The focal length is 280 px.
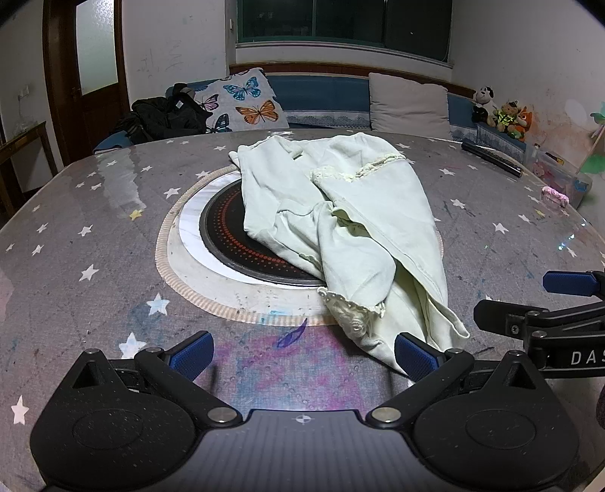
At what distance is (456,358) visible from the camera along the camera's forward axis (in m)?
0.086

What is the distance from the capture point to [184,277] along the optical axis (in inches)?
8.99

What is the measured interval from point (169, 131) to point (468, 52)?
2.578m

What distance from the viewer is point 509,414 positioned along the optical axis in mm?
49

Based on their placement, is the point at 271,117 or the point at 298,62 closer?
the point at 271,117

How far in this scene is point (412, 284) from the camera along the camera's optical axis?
0.209 meters

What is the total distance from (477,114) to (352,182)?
2102 mm

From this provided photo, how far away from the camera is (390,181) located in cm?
32.3

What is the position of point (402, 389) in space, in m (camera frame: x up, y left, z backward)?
(-0.077, -0.061, -0.158)

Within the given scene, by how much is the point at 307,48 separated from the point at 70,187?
7.650 ft

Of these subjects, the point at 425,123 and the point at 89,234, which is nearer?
the point at 89,234

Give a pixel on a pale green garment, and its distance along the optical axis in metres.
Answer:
(356, 231), 0.242 metres

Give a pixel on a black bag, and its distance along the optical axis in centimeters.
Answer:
(163, 115), 125.9 centimeters

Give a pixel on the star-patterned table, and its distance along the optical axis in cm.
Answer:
(87, 235), 27.2 cm

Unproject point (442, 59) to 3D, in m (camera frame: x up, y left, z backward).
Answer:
(2.117, -1.407, -2.041)

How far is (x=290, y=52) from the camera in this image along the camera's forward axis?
75.25 inches

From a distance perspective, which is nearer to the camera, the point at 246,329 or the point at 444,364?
the point at 444,364

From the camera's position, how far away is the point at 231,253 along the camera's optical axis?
0.258 meters

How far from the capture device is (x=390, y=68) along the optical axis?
2.025 meters

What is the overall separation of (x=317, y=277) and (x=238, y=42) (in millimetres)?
2680
